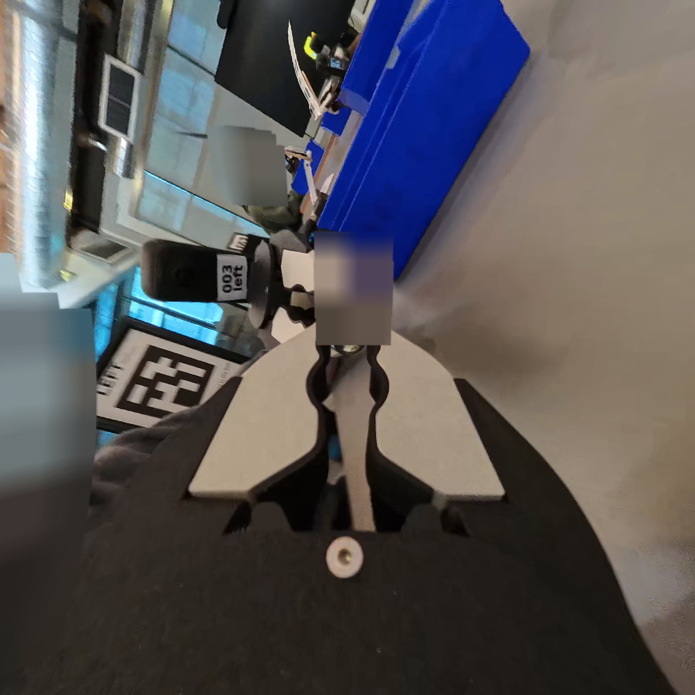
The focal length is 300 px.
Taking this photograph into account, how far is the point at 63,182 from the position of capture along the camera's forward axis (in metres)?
2.814

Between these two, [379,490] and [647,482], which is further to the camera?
[647,482]

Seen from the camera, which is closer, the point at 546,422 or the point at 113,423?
the point at 546,422

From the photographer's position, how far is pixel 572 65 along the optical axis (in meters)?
0.251

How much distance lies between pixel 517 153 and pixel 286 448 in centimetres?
33.1

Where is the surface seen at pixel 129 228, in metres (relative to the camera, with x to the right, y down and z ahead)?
(-3.332, -1.796, 4.571)

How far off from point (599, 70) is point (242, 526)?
357 mm

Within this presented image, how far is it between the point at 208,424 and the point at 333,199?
0.526 m

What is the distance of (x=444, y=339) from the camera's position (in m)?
0.278

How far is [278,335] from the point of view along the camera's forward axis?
0.230 metres

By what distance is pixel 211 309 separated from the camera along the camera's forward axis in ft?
15.346

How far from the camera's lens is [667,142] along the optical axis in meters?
0.165

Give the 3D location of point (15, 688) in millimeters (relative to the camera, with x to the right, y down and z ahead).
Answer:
(-211, 217, 188)

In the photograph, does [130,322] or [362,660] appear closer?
[362,660]

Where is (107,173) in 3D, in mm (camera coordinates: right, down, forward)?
(-3245, -2324, 4062)

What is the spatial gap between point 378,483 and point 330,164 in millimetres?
1604

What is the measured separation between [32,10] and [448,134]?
3.499m

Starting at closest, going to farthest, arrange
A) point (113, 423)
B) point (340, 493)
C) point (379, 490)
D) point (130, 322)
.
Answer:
point (379, 490), point (340, 493), point (113, 423), point (130, 322)

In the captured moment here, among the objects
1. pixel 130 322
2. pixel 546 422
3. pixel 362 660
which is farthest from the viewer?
pixel 130 322

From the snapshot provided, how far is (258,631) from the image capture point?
0.041 m

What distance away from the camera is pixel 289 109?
3.245 m

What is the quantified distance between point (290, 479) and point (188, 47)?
18.671 ft

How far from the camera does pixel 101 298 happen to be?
4.007 meters
